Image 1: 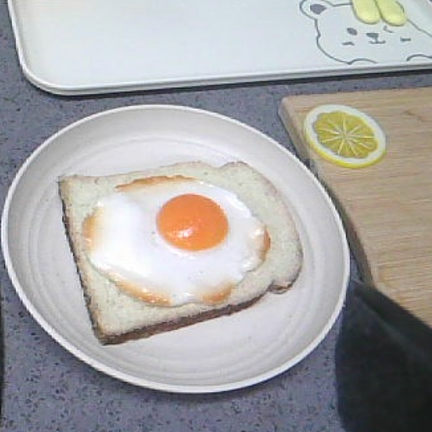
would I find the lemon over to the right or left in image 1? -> right
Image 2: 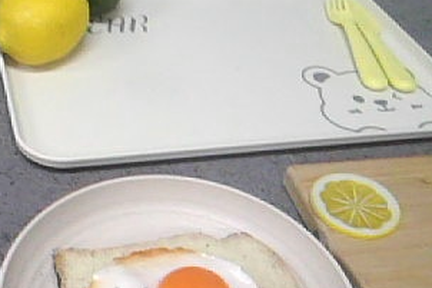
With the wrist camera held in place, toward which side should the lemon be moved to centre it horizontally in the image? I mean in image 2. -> left
